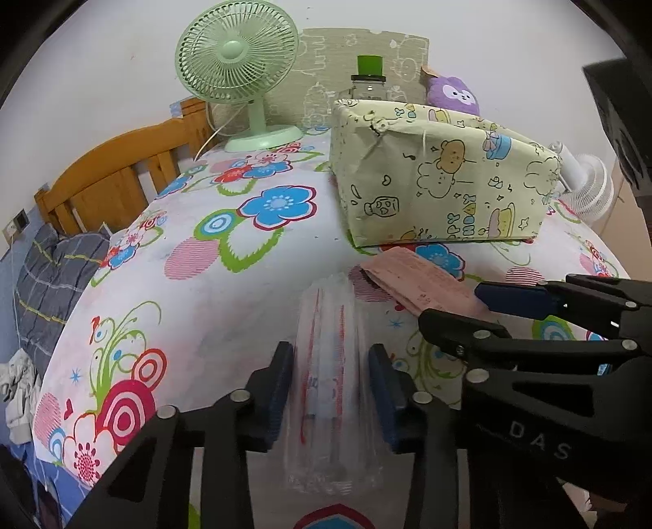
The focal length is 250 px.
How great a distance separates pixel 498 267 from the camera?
0.171m

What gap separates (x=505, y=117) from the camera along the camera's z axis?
487 millimetres

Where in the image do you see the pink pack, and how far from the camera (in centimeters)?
(420, 281), 15.3 centimeters

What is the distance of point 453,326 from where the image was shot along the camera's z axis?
10.7 centimetres

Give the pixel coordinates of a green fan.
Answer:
(238, 69)

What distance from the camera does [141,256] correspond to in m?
0.204

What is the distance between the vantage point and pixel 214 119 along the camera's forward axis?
501 mm

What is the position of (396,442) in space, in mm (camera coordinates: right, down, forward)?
(20, 48, 63)

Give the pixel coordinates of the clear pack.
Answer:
(332, 366)

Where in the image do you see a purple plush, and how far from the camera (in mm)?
(454, 94), 401 mm

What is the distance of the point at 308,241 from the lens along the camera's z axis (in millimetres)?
200

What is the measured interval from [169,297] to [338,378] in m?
0.144

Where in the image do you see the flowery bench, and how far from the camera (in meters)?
[228,309], 0.154 meters

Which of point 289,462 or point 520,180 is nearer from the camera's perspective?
point 289,462

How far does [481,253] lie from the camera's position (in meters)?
0.184

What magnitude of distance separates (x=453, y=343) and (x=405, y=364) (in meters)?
0.034

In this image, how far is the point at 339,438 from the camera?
0.269 ft

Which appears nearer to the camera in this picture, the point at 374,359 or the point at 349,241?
the point at 374,359

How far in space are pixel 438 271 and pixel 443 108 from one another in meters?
0.513

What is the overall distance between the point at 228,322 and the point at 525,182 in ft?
0.807

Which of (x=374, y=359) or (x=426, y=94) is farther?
(x=426, y=94)

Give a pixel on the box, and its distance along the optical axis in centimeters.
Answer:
(440, 183), 14.2 centimeters

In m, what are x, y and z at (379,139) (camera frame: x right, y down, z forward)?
(0.028, -0.079, 0.119)
